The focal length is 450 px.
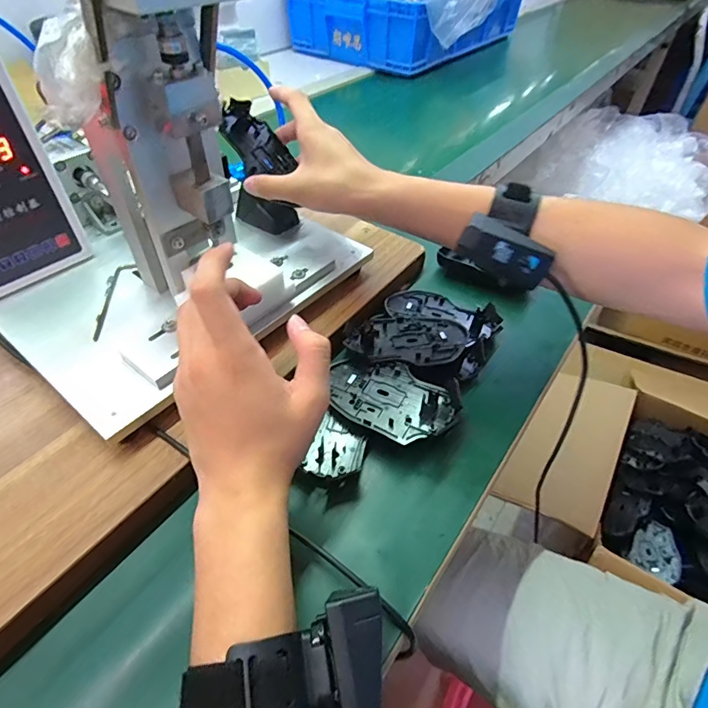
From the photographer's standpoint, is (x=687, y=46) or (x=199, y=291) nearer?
(x=199, y=291)

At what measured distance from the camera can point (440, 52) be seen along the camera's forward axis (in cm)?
107.4

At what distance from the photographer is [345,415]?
36.7cm

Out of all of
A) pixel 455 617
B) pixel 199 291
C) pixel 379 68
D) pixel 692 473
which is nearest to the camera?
pixel 199 291

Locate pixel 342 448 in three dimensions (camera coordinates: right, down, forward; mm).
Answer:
(-9, 75, 355)

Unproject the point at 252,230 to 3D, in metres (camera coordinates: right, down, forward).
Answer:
(-0.110, -0.133, 0.484)

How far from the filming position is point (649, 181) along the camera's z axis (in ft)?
3.755

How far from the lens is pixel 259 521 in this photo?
9.86 inches

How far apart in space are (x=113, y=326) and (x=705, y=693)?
58.9 cm

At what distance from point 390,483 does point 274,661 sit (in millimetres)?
161

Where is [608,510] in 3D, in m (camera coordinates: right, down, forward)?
(0.427, 0.262, 0.754)

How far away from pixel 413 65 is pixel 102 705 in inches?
48.18

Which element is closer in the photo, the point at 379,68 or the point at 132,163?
the point at 132,163

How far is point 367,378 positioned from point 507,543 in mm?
259

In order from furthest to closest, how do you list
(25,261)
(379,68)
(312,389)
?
(379,68)
(25,261)
(312,389)

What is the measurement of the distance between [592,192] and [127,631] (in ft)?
4.238

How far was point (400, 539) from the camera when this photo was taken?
31.5 cm

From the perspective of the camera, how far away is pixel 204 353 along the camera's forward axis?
0.847 ft

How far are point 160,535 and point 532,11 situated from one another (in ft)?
7.149

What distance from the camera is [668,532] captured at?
0.710 m

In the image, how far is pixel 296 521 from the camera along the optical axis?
326 millimetres

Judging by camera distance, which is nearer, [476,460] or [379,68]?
[476,460]

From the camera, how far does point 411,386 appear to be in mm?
384
